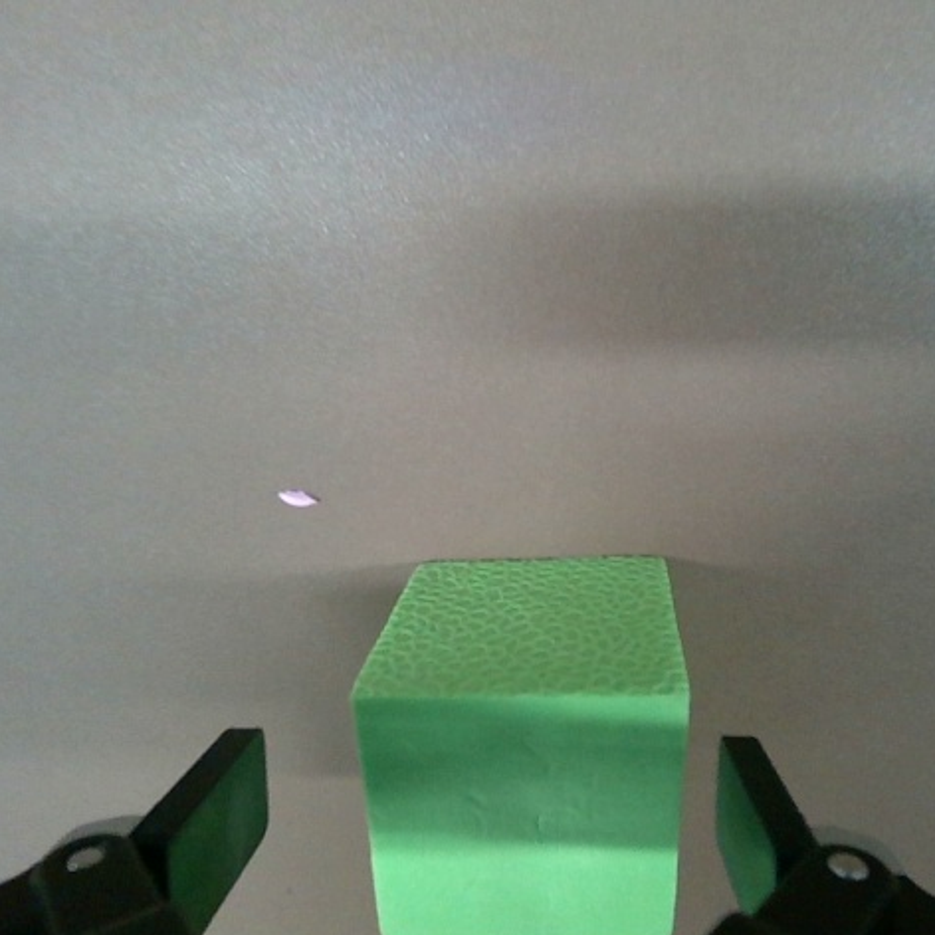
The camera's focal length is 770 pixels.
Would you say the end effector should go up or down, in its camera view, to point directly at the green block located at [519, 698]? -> Up
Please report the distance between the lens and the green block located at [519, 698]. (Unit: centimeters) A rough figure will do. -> Around 13 cm
